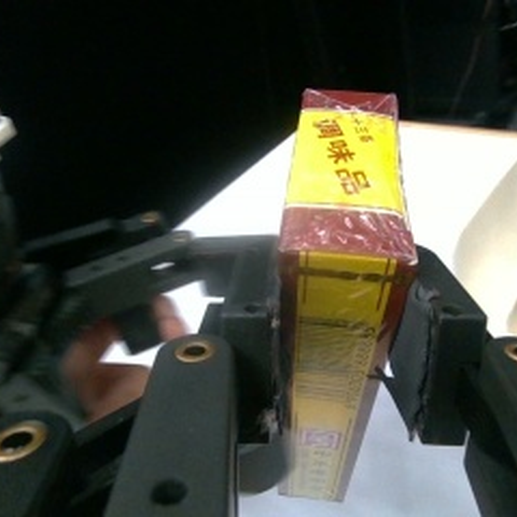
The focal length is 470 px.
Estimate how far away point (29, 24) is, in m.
0.809
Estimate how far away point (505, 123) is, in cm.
164.2
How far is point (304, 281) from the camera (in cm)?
8.4
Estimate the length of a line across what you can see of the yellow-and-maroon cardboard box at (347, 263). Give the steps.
Actual span ≈ 13.0 cm
Opposite edges: (347, 93), (347, 483)
Apparent span = 483 - 93 = 390 px
